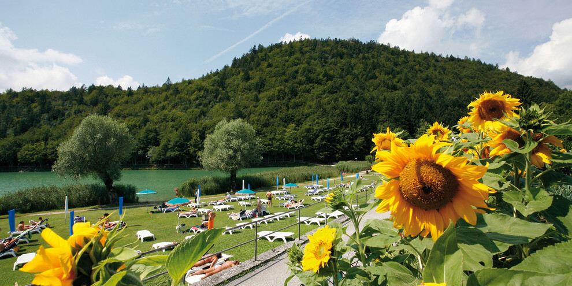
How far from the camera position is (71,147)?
76.4 feet

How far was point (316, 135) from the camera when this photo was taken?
7850cm

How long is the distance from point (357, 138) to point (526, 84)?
3661cm

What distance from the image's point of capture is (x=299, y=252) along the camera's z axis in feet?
5.84

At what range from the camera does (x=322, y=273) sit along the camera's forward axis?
1.36 meters

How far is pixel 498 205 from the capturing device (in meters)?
1.21

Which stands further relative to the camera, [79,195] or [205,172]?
[205,172]

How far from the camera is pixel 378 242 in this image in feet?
3.43

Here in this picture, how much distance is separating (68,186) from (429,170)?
2868 cm

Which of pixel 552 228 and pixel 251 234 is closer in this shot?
pixel 552 228

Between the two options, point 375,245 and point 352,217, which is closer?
point 375,245

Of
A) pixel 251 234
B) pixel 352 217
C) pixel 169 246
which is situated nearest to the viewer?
pixel 352 217

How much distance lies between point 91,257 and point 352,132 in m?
76.3

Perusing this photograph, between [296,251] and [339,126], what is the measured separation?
78979 millimetres

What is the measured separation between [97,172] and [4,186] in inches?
932

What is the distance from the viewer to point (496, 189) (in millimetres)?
880

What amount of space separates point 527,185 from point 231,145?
29.5 m

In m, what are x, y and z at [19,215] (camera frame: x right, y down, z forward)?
(-17.94, 4.87, 18.45)

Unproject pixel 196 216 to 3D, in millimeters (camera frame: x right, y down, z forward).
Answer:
(-5590, 4595, 17141)

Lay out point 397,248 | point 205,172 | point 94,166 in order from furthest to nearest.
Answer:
1. point 205,172
2. point 94,166
3. point 397,248

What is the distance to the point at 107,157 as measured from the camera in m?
24.4

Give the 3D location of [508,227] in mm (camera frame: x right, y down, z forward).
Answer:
(667, 253, 819)

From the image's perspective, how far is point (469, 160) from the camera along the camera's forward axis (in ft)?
3.67
